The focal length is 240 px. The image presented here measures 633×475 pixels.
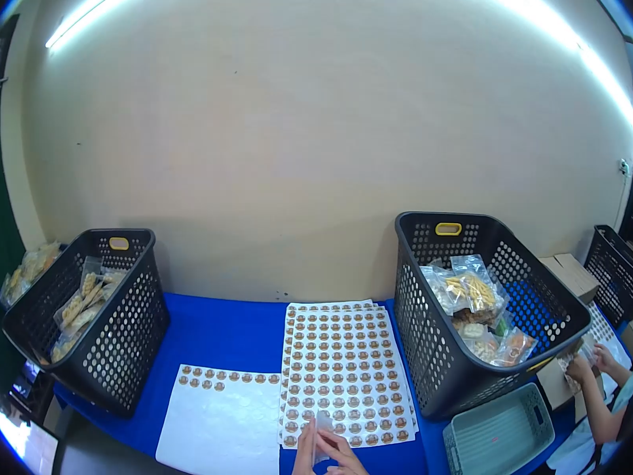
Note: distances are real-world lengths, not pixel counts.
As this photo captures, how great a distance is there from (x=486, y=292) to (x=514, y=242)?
18.9cm

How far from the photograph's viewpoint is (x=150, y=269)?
58.1 centimetres

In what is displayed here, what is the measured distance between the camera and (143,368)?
0.49m

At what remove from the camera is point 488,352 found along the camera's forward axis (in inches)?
19.05

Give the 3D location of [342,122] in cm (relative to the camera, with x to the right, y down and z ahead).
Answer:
(7.2, -31.4, 60.9)

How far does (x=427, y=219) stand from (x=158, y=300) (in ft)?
2.88

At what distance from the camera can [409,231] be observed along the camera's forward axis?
2.290ft

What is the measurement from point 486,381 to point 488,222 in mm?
563

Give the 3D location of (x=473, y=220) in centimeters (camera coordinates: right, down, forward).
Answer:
(52.1, -5.3, 68.5)

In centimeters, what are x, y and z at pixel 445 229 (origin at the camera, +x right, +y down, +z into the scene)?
(41.5, -2.3, 70.3)

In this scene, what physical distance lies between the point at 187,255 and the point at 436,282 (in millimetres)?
834

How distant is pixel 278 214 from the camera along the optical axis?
2.373 ft

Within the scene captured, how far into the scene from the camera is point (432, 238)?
2.353ft

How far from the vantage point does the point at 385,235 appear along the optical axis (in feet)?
2.45

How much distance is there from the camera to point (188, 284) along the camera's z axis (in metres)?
0.83

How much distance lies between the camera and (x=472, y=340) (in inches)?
19.90

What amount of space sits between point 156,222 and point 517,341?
1185 mm

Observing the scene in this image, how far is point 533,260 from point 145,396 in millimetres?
1211
